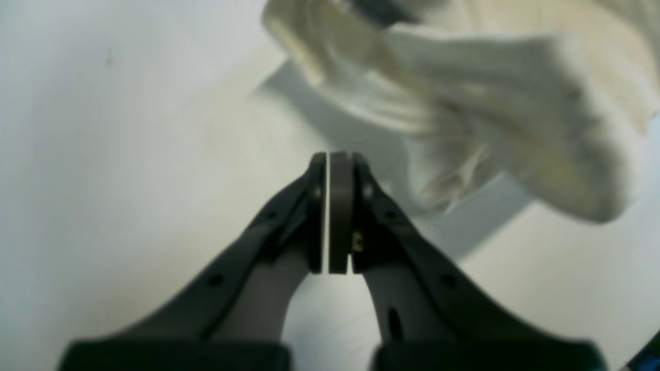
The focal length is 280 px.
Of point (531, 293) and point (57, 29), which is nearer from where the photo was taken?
point (531, 293)

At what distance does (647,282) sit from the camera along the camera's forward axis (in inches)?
5.69

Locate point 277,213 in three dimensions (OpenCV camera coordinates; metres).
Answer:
(-0.018, 0.008, 0.086)

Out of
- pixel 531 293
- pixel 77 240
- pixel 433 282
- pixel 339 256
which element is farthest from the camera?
pixel 77 240

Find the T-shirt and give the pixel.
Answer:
[490, 103]

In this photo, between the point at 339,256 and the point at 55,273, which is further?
the point at 55,273

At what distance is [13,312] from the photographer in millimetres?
230

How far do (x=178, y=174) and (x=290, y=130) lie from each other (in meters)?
0.089

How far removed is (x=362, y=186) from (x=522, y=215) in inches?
4.47

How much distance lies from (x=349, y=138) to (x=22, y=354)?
12.80 inches

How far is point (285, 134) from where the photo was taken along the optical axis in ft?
0.598

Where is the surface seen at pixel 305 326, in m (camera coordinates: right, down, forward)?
(-0.019, 0.089, 0.180)

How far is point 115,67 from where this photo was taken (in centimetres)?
21.0

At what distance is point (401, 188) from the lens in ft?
0.549

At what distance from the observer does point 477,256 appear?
0.160m

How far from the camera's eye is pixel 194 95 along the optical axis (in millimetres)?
196

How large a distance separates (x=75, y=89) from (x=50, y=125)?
0.037 meters

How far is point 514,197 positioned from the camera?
156mm
